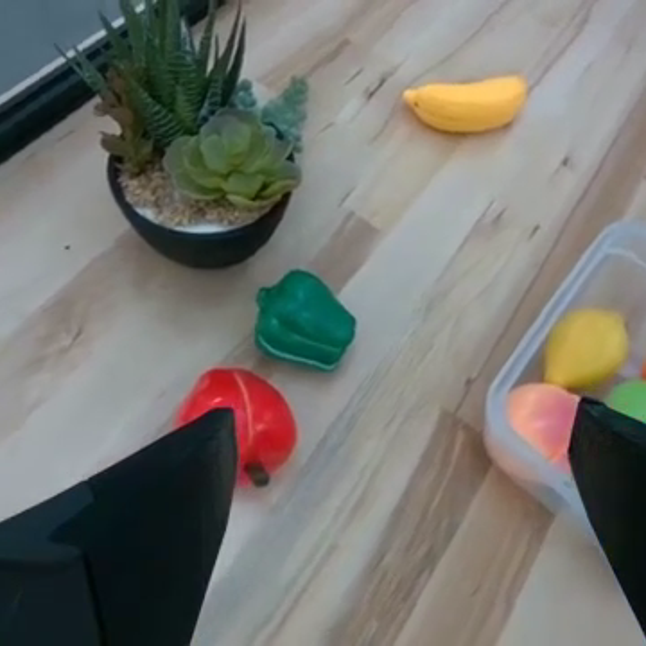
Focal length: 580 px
To nest the red fruit at (230, 388) onto the lime-green fruit at (641, 401), which horizontal direction must the red fruit at (230, 388) move as the camera sees it: left or right?
Answer: right
If the image were spun a whole turn in its own plane, would the lime-green fruit at (641, 401) lie to the left or right of the green pepper at (307, 325)?
Answer: right
